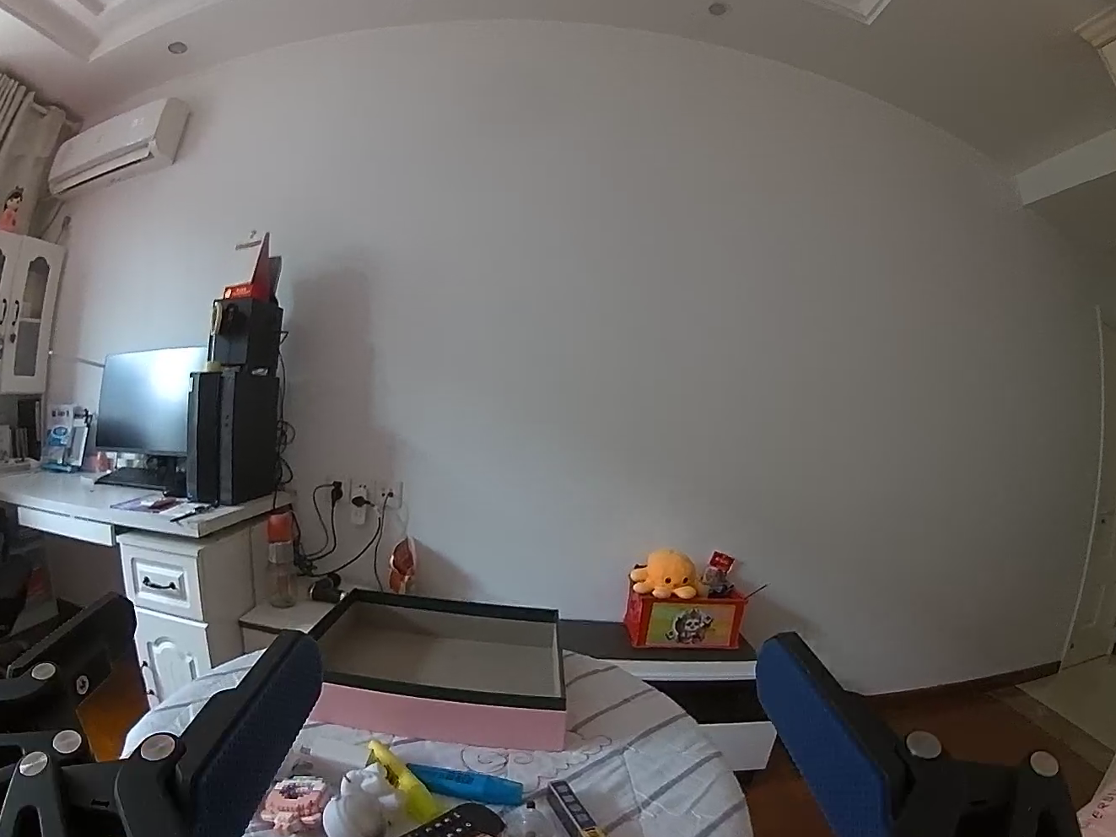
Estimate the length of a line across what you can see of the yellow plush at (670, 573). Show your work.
Physical size ≈ 18.8 cm
Endpoints: (631, 572), (698, 574)
Size in the image = √((698 - 631)² + (574 - 572)²) = 67 px
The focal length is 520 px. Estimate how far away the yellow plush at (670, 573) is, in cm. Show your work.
Distance from the camera = focal length × physical size / size in the image = 520 × 18.8 / 67 = 145.9 cm
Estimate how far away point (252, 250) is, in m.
1.229
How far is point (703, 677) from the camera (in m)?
1.228
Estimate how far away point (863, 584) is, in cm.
157.4
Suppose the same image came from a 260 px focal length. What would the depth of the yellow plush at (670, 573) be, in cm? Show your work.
Distance from the camera = focal length × physical size / size in the image = 260 × 18.8 / 67 = 73.0 cm
